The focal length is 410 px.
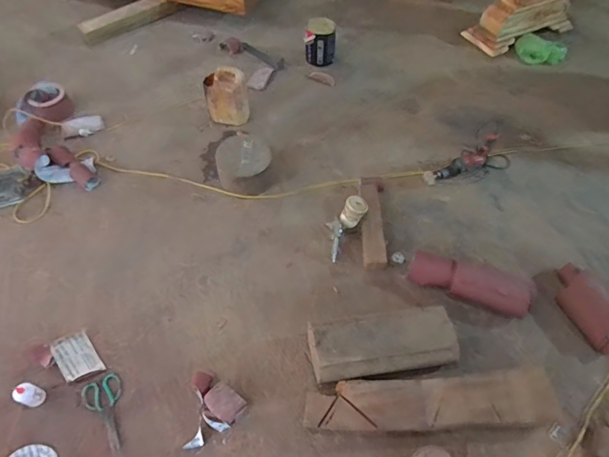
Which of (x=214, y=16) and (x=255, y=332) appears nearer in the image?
(x=255, y=332)

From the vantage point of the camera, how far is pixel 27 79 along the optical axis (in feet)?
7.296

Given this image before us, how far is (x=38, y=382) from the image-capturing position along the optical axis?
134.8 cm

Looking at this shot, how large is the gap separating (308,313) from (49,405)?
2.786 feet

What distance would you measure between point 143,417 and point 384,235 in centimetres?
103.4

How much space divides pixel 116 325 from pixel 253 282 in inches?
19.20

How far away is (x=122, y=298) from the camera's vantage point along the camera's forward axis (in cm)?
152.4

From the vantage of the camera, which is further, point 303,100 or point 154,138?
point 303,100

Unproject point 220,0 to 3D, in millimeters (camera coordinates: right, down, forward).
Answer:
(-490, -1337, 2445)

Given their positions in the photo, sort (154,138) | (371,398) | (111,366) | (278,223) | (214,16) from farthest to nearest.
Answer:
(214,16)
(154,138)
(278,223)
(111,366)
(371,398)

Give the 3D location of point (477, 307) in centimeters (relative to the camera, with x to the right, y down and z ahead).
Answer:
(65.8, 30.1, 150.7)

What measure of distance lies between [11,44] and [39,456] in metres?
2.046

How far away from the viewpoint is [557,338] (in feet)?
4.731

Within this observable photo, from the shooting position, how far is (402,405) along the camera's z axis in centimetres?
124.0

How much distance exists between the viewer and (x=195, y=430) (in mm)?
1287

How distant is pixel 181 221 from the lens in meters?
1.722

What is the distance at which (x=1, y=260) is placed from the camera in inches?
63.06

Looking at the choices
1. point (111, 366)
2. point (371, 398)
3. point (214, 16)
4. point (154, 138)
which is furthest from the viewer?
point (214, 16)

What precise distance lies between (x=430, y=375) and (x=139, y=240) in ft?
3.944

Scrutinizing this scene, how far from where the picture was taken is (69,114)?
6.717 ft

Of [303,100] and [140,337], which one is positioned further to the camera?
[303,100]

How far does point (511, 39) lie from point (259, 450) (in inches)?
98.26

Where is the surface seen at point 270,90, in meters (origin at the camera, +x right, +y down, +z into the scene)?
(-0.178, -0.736, 2.206)
